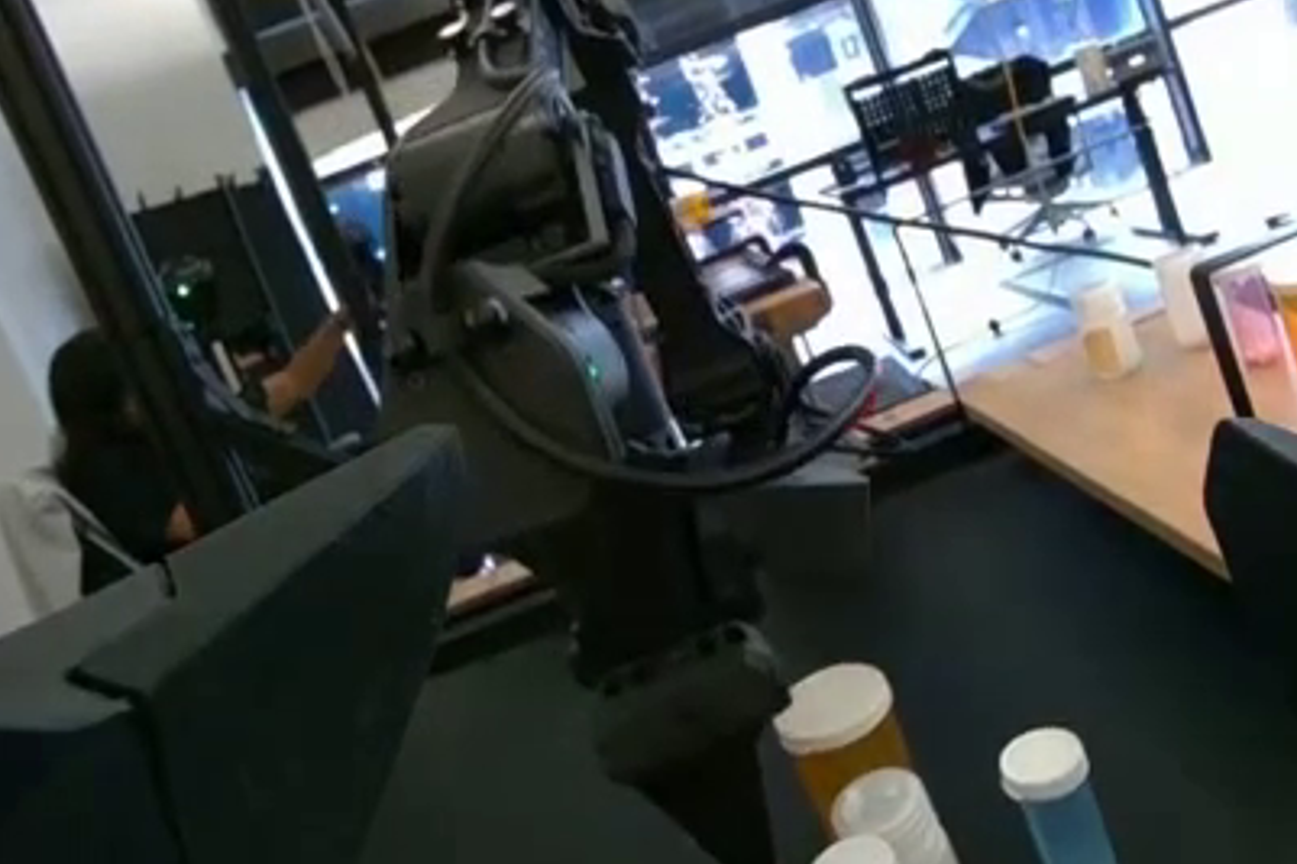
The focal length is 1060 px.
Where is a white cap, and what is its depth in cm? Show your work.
Pixel: (1043, 762)
Edge pixels: (1001, 765), (1088, 765)
Apparent size = 1088 - 1001 = 87 px
Real size ~ 2.6 cm
Distance from the camera = focal length * real size / apparent size = 1060 * 2.6 / 87 = 31.7 cm
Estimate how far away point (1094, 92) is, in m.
3.578
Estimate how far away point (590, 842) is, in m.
0.479
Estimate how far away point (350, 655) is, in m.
0.083
